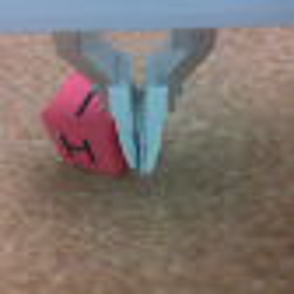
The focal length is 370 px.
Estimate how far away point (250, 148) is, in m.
0.19
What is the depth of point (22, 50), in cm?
25.7
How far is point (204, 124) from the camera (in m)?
0.21
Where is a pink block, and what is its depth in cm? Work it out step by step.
Location: (89, 138)
Edge pixels: (57, 91), (110, 173)
Apparent size = √((110 - 57)² + (173 - 91)²) = 98 px
Real size ≈ 5.2 cm
Distance from the camera = focal length · real size / apparent size = 370 · 5.2 / 98 = 19.6 cm
